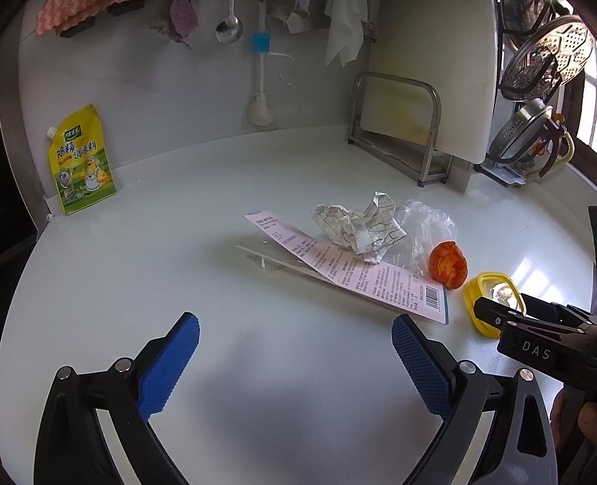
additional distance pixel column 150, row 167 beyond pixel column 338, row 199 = 5 cm
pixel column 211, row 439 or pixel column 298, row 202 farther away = Pixel column 298, row 202
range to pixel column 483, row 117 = 22 cm
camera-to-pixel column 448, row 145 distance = 29 cm
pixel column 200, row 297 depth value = 19 cm
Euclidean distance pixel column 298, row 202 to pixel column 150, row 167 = 28 cm
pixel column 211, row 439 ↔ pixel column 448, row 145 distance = 42 cm
